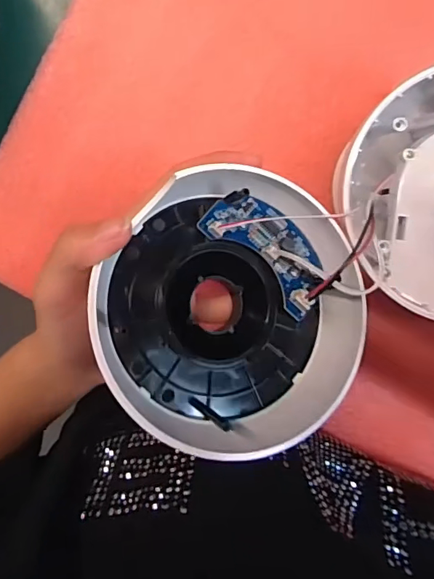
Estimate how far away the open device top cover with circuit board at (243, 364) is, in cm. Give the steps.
Edge pixels: (225, 164), (225, 460)
Physical size ≈ 12.9 cm
Size in the image = 460 - 164 = 296 px
Focal length ≈ 480 px
Distance = focal length · physical size / size in the image = 480 · 12.9 / 296 = 20.9 cm
